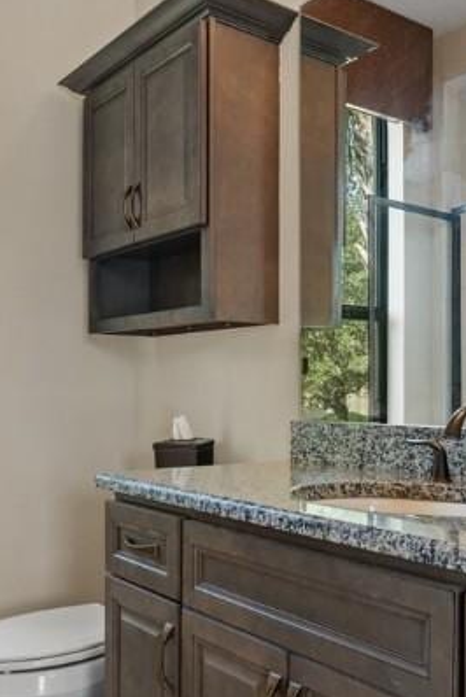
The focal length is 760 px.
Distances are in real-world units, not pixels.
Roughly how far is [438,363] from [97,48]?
73.9 inches

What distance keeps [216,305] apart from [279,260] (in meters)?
0.25

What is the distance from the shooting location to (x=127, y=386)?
284 centimetres

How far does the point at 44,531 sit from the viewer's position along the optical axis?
8.61 ft

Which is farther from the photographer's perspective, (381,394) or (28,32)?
(28,32)

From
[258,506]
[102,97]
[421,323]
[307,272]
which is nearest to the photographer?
[258,506]

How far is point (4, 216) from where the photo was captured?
8.61 ft

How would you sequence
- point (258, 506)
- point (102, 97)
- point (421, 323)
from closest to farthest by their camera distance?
point (258, 506) → point (421, 323) → point (102, 97)

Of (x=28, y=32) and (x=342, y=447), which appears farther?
(x=28, y=32)

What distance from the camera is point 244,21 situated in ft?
6.91

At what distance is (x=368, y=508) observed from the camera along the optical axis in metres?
1.40

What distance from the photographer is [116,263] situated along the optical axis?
2.76 m

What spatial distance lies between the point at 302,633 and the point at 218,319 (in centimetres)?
110

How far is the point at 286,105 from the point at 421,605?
1.60 m

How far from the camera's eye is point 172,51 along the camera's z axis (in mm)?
2196

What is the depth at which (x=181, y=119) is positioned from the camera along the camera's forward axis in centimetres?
216

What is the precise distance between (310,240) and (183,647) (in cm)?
113

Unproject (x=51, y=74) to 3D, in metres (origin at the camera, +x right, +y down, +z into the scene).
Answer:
(-0.61, -0.93, 2.74)

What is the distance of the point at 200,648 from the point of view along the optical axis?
4.29 ft

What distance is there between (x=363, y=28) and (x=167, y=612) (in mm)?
1451

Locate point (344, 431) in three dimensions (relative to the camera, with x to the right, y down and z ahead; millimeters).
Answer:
(277, 208, 1852)

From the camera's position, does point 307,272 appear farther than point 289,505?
Yes

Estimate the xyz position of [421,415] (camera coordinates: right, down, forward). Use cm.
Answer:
(42, 15, 166)
